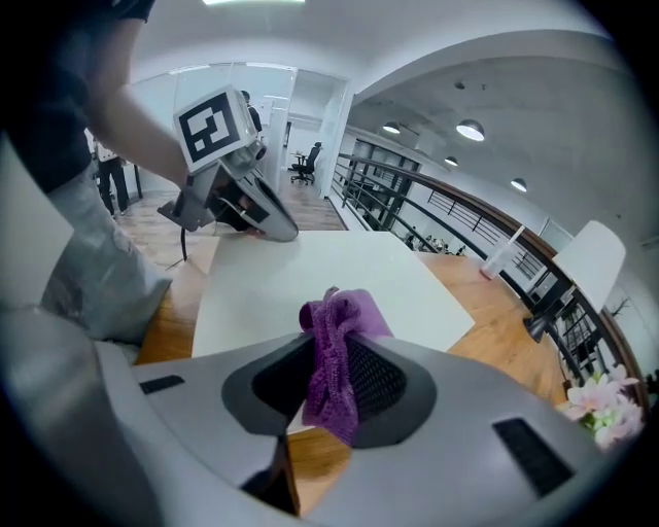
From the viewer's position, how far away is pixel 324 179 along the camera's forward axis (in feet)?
10.298

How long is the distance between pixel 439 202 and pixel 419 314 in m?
7.952

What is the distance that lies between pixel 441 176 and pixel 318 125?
17.684ft

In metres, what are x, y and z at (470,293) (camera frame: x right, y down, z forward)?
(0.370, 0.097, 0.332)

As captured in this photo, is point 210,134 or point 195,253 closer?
point 210,134

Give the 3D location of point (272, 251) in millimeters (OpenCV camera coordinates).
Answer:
(-78, -8, 195)

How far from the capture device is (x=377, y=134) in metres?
4.584

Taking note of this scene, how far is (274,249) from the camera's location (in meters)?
0.200

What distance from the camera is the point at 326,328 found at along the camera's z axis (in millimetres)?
101

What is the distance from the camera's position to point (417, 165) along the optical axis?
5.363m

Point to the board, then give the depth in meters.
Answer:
(309, 279), 0.175 meters

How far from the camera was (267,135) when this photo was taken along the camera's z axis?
223.3 centimetres

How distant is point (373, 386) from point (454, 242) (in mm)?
6298

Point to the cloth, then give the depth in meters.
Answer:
(336, 356), 0.092 meters

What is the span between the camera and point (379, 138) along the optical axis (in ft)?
15.448

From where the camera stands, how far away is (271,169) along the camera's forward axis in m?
2.638

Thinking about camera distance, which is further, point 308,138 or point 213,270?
point 308,138

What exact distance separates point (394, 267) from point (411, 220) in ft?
19.100

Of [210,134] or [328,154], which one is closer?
[210,134]
